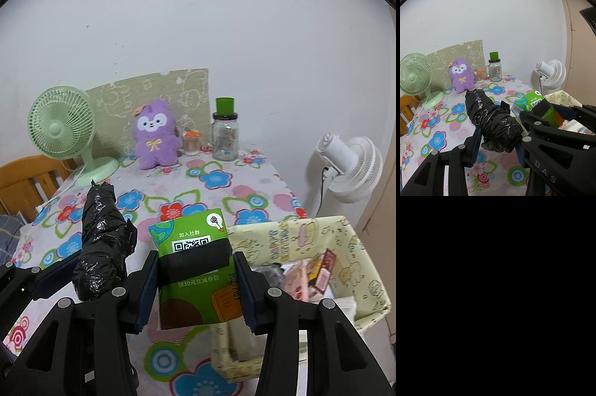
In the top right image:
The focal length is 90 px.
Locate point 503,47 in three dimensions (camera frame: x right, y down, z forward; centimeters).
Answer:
(4.0, -37.6, 62.2)

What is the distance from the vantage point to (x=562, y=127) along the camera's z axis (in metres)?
0.191

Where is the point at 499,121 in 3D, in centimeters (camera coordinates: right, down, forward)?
(0.2, 2.4, 9.2)

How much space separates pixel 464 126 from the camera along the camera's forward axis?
30.8 centimetres

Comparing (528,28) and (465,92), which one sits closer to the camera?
(465,92)

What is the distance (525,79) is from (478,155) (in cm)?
78.3

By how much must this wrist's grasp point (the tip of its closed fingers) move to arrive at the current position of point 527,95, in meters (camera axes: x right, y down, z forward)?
(0.046, -0.049, 0.008)

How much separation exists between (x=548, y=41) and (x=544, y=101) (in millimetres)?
953

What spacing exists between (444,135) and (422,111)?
0.280 metres

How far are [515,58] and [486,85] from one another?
1.189ft

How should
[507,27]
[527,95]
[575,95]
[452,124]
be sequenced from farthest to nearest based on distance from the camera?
[575,95] → [507,27] → [452,124] → [527,95]

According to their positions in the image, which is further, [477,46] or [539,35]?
[539,35]

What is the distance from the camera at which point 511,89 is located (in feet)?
1.590

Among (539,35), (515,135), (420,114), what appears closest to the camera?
(515,135)

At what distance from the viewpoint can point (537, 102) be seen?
0.127 meters

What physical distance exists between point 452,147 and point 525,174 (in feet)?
0.747

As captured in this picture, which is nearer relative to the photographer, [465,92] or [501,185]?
[501,185]

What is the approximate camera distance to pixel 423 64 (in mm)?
297

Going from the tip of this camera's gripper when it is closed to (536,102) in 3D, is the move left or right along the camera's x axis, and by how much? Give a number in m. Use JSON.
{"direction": "right", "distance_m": 0.058}

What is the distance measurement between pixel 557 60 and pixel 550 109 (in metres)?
0.775

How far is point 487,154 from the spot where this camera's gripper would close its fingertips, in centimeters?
14.3

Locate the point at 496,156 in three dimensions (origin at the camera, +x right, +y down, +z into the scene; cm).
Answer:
(-0.4, 15.5, 21.1)

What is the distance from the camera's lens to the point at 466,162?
0.186 feet

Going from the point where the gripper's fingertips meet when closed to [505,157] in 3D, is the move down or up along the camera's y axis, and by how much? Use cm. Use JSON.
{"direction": "down", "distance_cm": 10.9}

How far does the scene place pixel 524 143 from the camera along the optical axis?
5.8cm

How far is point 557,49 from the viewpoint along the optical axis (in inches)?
31.81

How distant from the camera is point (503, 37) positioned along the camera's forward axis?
577 mm
